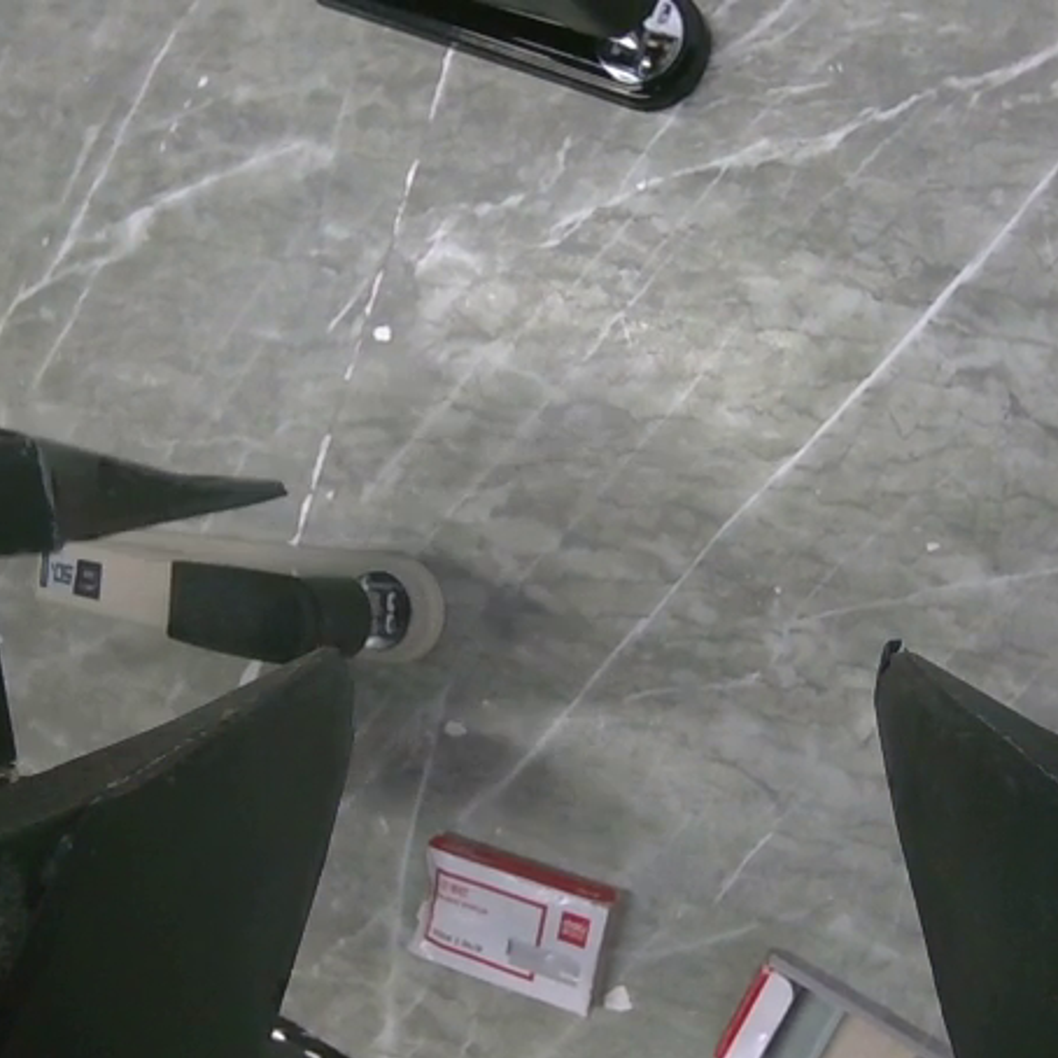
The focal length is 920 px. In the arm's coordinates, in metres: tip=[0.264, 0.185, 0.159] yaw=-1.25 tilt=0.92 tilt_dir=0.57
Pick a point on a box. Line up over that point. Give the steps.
Box: at (513, 921)
Where the gripper would land: (779, 615)
Error right in the picture: about -0.087 m
Error up in the picture: about -0.103 m
Picture right, in the arm's axes = (cos(yaw), sin(yaw)) = (cos(-1.25), sin(-1.25)) = (0.315, -0.949)
Picture up, in the arm's axes = (-sin(yaw), cos(yaw)) = (0.949, 0.315)
Move = error right * picture right + error up * picture up = -0.087 * (0.315, -0.949) + (-0.103) * (0.949, 0.315) = (-0.125, 0.050) m
Target = tip + move = (0.264, 0.185) + (-0.125, 0.050) = (0.139, 0.235) m
Distance to move = sqrt((-0.125)^2 + 0.050^2) = 0.135 m
Lined up before moving (within 0.02 m)? 0.135 >= 0.02, so no
